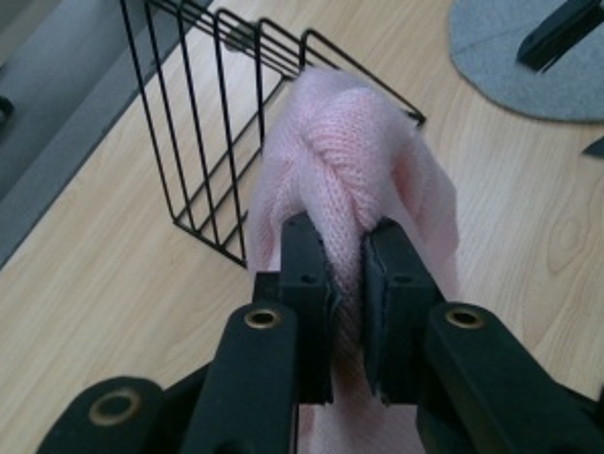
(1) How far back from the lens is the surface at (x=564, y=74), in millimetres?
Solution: 360 mm
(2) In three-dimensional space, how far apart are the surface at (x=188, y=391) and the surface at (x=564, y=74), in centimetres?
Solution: 40.3 cm
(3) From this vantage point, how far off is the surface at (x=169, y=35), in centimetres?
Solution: 156.2 cm
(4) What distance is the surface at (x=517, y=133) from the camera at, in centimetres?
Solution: 35.3 cm
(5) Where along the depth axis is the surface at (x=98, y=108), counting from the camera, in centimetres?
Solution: 149.0 cm
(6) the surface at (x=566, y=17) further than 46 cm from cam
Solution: No
